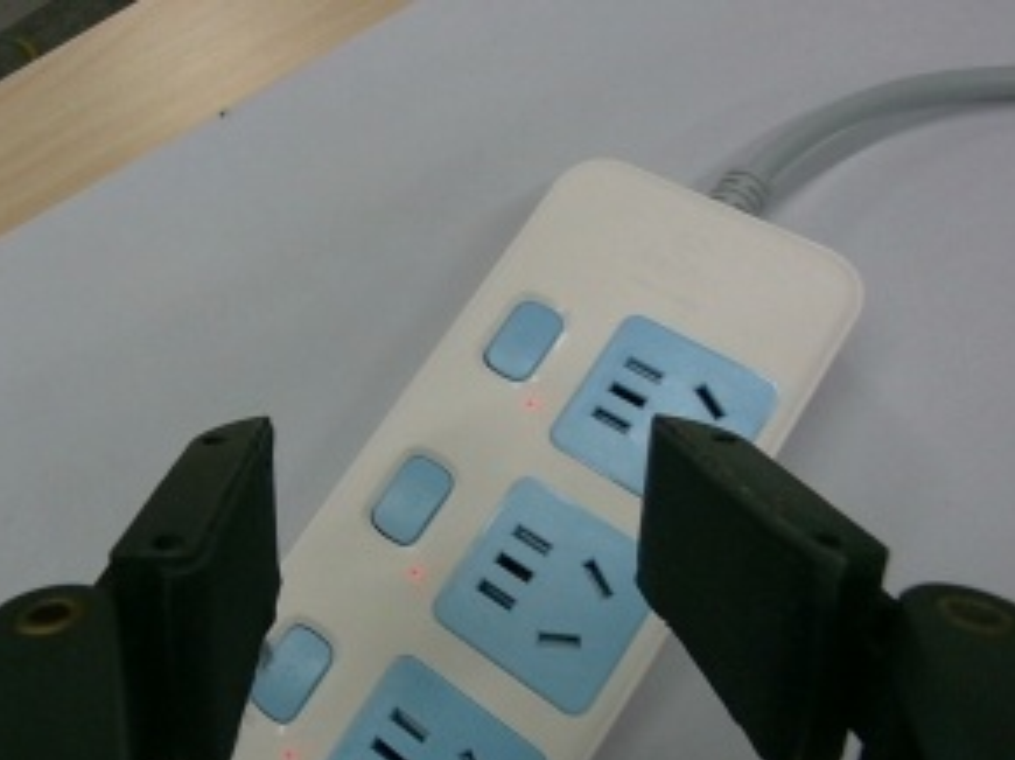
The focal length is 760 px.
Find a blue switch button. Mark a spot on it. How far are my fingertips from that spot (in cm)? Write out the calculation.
Where the fingertips would meet: at (463, 471), depth ≈ 11.4 cm
Blue switch button: at (530, 330), depth ≈ 16.4 cm
Forward = object depth - fingertip depth = 16.4 - 11.4 = 5.0 cm
Right of the fingertips ≈ 1.9 cm
Down from the fingertips ≈ -2.7 cm
Distance = √(forward² + right² + down²) = √(5.0² + 1.9² + (-2.7)²) = 6.0 cm
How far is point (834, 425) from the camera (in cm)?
17.3
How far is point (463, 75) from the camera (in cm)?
23.1
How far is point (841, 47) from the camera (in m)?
0.208
